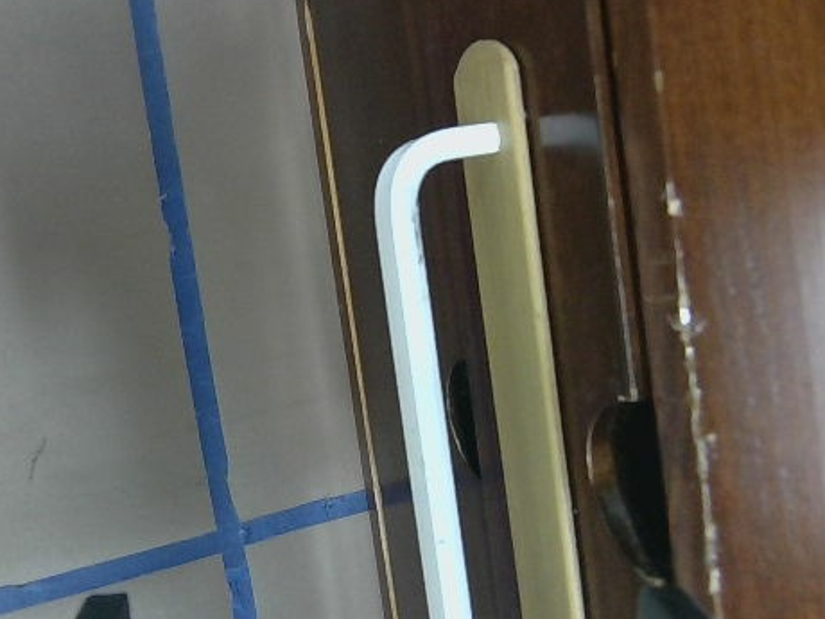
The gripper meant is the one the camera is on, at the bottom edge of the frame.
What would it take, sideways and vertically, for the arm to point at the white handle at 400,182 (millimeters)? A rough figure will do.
right by 7, up by 83
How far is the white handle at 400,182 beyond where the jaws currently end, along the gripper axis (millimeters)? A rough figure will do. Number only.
46
